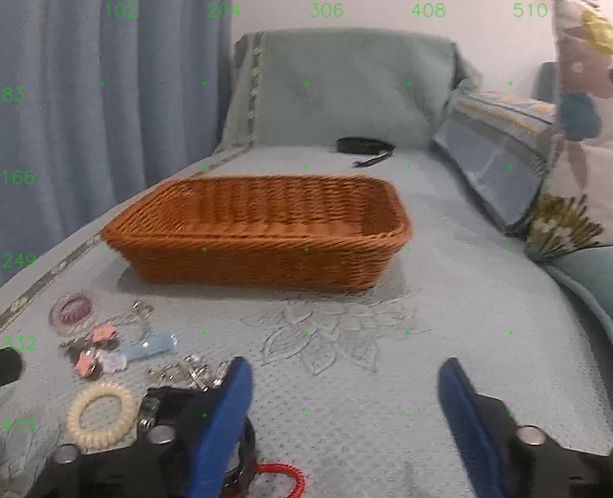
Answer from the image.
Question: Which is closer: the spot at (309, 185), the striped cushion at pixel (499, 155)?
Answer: the spot at (309, 185)

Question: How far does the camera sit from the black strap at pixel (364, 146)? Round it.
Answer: 41 inches, roughly.

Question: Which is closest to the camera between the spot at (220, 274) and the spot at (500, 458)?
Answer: The spot at (500, 458), by the look of it.

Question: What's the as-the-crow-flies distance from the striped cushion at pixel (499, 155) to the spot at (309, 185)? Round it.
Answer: Best guess: 16 inches.

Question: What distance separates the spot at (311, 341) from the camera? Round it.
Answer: Looks like 10 inches.

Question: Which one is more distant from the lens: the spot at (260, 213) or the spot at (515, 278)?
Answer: The spot at (260, 213) is further.

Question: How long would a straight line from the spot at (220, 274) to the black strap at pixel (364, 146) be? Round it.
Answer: Roughly 33 inches in a straight line.

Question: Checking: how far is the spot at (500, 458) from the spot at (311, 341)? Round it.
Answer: Looks like 8 inches.

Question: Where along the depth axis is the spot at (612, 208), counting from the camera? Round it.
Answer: Depth: 12 inches.

